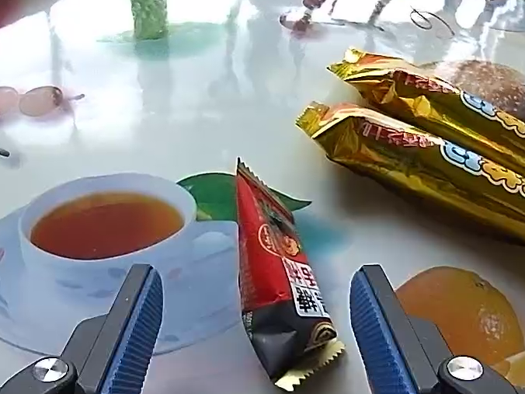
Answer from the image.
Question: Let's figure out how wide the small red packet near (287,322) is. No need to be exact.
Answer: 0.02 meters

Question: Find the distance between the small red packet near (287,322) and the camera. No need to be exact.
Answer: 0.12 meters

